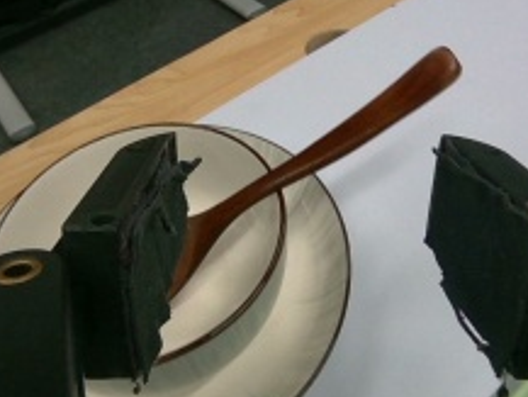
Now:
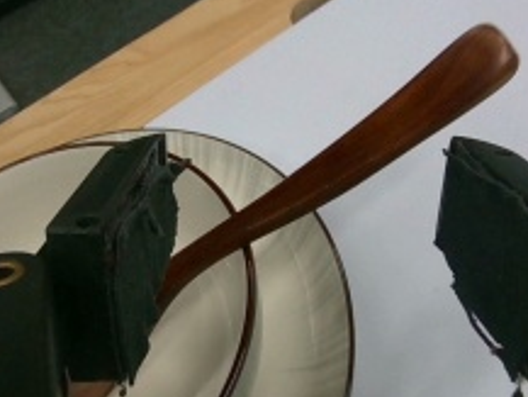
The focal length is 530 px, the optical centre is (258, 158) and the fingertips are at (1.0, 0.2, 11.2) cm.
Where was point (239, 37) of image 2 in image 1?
[261, 63]
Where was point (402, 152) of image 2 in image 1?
[388, 125]
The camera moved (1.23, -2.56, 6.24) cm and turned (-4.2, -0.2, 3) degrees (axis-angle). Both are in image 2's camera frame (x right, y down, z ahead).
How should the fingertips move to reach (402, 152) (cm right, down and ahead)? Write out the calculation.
In image 1: (388, 125)
Lens distortion: small
With the camera's turn undone = (388, 125) rotated by (4.2, 0.2, -3) degrees = (388, 79)
Shift in y = 79 - 152 = -73 px
Pixels from centre = 79 - 158 = -79 px
Depth = (focal length · move down - pixels from centre · move ahead) / shift = (530 · (-2.56) - (-79) · 6.24) / (-73) = (-1356.8 - (-492.96)) / (-73) = -863.84 / (-73) = 11.8 cm
Right of the camera = (x - centre x) · depth / focal length = (402 - 258) · 11.8 / 530 = 3.2 cm
Down from the camera = (y - centre y) · depth / focal length = (152 - 158) · 11.8 / 530 = -0.1 cm
From the fingertips = (right, down, depth) - fingertips = (3.2, -0.1, 11.8) - (1.0, 0.2, 11.2) = (2.2, -0.3, 0.6) cm
Between the fingers? maybe
